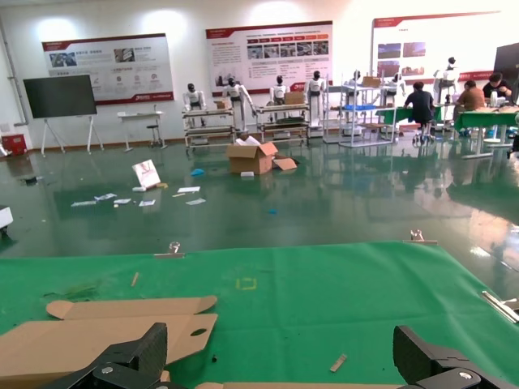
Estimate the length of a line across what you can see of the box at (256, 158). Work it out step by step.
Physical span ≈ 60.4 cm
Opposite edges: (230, 160), (272, 158)
Apparent span = √((272 - 230)² + (160 - 158)²) = 42 px
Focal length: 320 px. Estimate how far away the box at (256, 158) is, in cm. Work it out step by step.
Distance = focal length · physical span / apparent span = 320 · 60.4 / 42 = 460.2 cm
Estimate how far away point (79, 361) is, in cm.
40.8
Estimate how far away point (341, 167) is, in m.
4.960
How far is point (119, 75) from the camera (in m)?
6.168
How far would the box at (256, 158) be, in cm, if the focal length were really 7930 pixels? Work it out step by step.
Distance = focal length · physical span / apparent span = 7930 · 60.4 / 42 = 11404.1 cm
